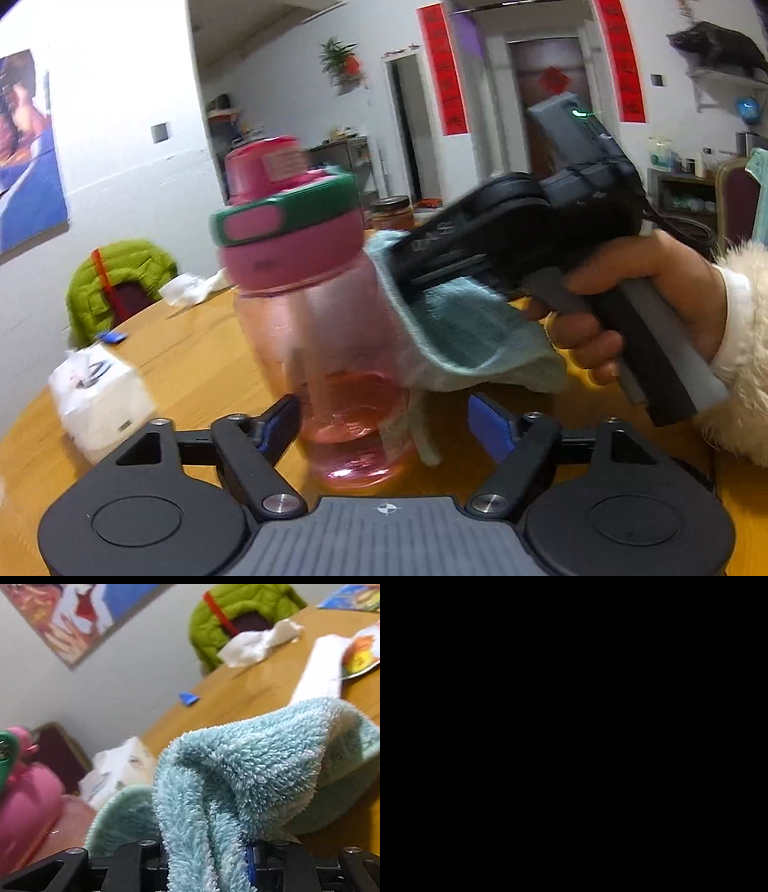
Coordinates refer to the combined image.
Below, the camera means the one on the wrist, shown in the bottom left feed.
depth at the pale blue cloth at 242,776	0.1 m
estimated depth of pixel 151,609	1.9 m
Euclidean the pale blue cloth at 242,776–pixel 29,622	2.2 m
